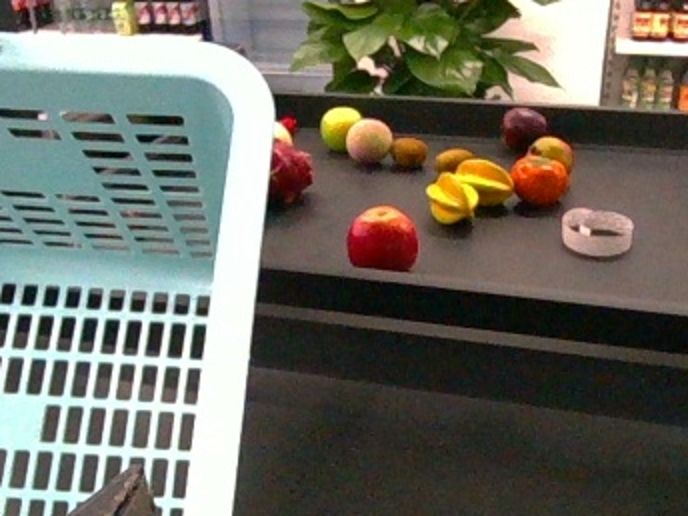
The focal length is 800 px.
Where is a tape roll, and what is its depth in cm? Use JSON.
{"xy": [591, 233], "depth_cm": 110.9}
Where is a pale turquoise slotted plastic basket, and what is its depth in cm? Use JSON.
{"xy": [13, 223], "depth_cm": 44.9}
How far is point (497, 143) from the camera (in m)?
1.47
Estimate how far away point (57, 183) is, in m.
0.40
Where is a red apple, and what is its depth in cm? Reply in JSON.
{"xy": [383, 239], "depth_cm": 100.7}
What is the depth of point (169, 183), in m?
0.39
